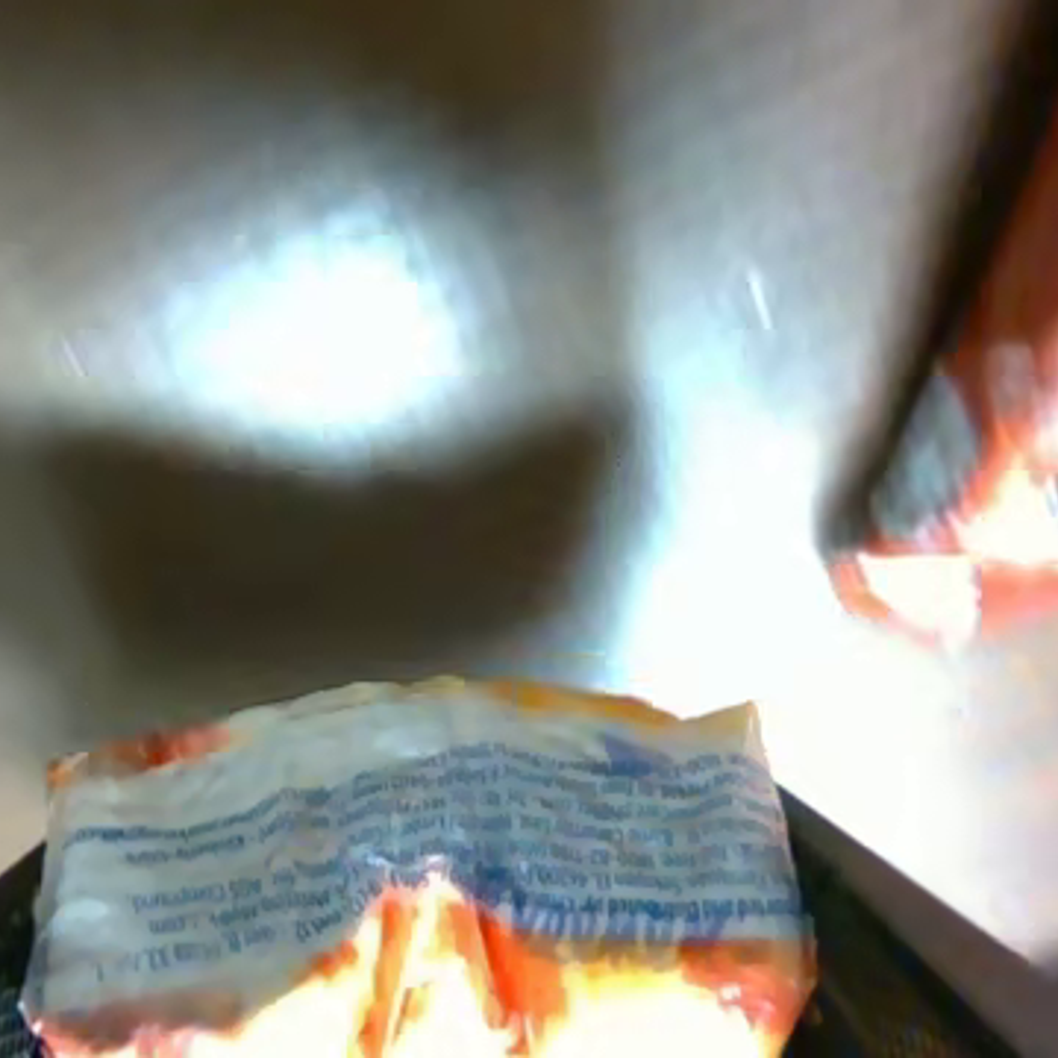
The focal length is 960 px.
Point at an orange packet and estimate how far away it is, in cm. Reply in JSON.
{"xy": [415, 853], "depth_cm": 6.3}
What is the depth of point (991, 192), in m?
0.07
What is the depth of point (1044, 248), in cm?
6.6
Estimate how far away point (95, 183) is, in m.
0.06
